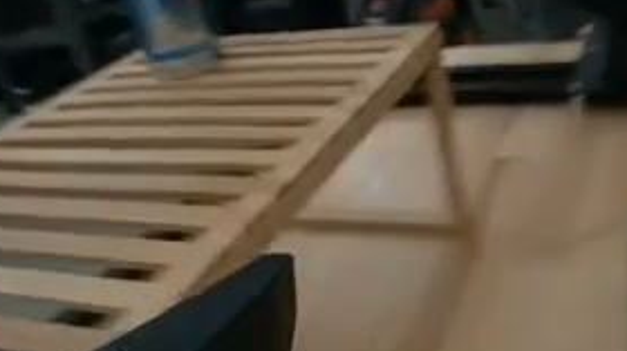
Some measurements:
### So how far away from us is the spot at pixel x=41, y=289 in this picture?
About 309 mm.

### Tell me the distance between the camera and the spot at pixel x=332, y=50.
About 515 mm.

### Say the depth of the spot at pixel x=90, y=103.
About 526 mm.

